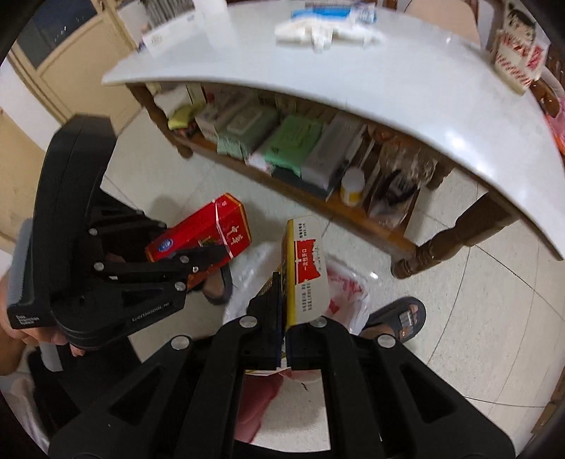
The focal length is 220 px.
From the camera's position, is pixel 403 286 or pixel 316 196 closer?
pixel 316 196

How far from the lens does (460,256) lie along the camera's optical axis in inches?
21.06

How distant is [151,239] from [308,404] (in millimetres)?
619

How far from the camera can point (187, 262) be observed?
0.468 ft

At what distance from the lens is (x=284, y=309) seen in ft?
0.308

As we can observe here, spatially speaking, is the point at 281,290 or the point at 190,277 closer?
the point at 281,290

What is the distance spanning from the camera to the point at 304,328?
8.0 cm

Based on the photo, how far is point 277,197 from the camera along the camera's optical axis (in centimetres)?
71.1

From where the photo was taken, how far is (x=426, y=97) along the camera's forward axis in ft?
0.419

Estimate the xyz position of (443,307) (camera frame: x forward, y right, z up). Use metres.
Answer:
(0.495, 0.491, -0.245)

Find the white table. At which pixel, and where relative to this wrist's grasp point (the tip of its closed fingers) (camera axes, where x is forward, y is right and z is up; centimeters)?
(406, 81), offset (0.8, 11.0, 16.7)

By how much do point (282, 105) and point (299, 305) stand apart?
574mm

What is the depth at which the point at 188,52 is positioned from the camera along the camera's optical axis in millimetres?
243

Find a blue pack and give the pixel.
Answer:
[329,12]

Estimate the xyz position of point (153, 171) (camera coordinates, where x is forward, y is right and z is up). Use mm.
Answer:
(875, -617, 262)

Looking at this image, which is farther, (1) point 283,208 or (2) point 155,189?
(2) point 155,189

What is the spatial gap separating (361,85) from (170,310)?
0.213 m

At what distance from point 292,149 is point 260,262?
266 millimetres

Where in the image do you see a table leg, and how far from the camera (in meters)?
(441, 246), 0.312 meters

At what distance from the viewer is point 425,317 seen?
1.569ft
